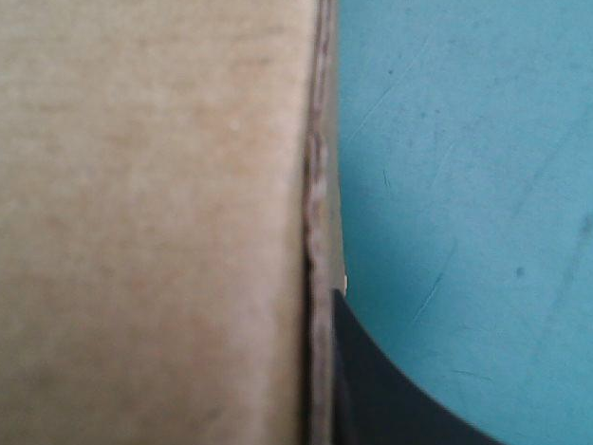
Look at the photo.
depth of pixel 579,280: 22.4 cm.
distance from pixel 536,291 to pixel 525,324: 1.6 cm.
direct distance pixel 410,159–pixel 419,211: 2.6 cm.
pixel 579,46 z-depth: 22.3 cm.
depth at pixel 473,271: 23.3 cm.
